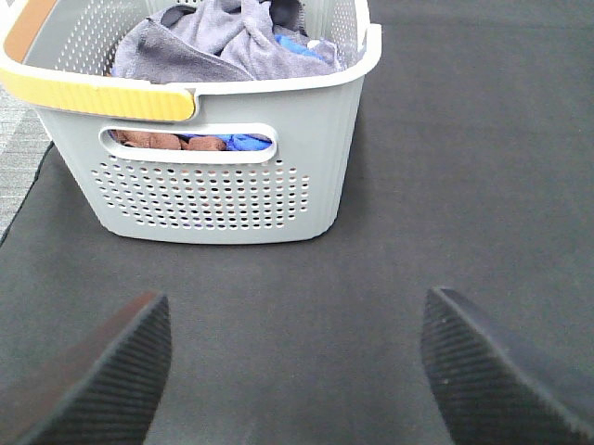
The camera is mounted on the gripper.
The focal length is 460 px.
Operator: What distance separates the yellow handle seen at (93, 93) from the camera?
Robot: Approximately 27.6 centimeters.
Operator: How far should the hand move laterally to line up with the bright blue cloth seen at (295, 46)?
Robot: Something like 0.7 centimeters to the right.
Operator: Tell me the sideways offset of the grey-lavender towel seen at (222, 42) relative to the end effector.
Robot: Close to 7.3 centimeters to the left.
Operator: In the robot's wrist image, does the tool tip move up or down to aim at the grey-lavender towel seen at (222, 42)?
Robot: Nudge it up.
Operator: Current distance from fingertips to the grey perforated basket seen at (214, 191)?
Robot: The grey perforated basket seen at (214, 191) is 24.8 centimeters away.
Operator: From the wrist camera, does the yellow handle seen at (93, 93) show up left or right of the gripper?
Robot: My answer: left.
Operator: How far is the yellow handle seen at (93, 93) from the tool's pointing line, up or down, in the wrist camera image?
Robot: 3.6 centimeters up.
